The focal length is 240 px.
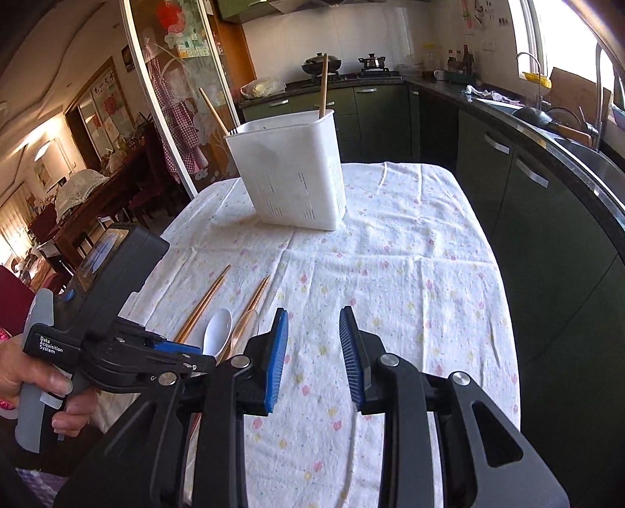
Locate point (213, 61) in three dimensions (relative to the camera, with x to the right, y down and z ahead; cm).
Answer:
(-70.2, -142.0, 119.2)

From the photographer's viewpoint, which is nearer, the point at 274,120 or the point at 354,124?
the point at 274,120

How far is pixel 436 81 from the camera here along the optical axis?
3.776ft

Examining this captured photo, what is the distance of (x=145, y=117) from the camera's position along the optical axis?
6.266 ft

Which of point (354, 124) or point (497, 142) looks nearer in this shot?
point (497, 142)

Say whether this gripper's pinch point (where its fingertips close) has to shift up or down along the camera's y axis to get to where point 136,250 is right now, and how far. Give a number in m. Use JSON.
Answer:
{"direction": "up", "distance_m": 0.041}

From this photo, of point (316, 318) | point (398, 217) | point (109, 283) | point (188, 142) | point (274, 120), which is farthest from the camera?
point (188, 142)

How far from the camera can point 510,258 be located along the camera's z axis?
1.674 feet

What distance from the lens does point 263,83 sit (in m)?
1.503

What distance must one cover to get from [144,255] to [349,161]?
195.8 cm

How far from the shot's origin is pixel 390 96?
138.9cm

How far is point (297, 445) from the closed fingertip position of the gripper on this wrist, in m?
0.126

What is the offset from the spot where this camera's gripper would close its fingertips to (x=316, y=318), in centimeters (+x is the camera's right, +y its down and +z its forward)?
(0.5, 2.7, 11.9)

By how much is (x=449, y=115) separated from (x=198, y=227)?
1.058 meters

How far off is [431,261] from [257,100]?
6.050ft

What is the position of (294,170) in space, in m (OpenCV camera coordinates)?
(-0.019, -0.108, 0.282)

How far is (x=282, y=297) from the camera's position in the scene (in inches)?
10.82

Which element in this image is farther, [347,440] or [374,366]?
[347,440]

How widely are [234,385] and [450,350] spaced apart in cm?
20.2

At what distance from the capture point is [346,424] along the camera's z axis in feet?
0.540

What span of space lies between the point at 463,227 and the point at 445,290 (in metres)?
0.119

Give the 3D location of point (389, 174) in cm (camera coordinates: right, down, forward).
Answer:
(15.3, -16.1, 42.9)

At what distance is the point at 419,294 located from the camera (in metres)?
0.239

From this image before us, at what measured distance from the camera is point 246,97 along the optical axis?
5.157ft

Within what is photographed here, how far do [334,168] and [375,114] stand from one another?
5.342 ft

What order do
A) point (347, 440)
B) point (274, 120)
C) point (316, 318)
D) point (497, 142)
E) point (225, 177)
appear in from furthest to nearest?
point (225, 177) → point (497, 142) → point (274, 120) → point (316, 318) → point (347, 440)

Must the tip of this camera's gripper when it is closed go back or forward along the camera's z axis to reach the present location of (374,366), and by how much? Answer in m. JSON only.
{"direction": "back", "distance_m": 0.052}
